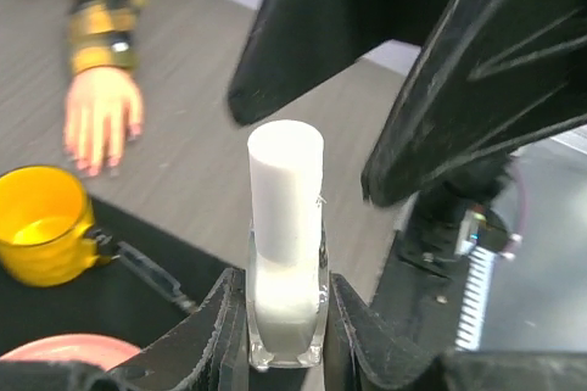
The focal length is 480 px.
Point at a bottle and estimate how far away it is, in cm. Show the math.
Position in the image: (286, 329)
Edge pixels: (250, 244), (324, 244)
Span in the image = 324 - 250 = 74 px
Actual span ≈ 1.8 cm
Distance from the camera = focal length × actual span / span in the image = 480 × 1.8 / 74 = 11.7 cm
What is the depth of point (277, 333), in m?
0.120
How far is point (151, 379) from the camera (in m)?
0.069
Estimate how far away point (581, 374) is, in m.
0.033
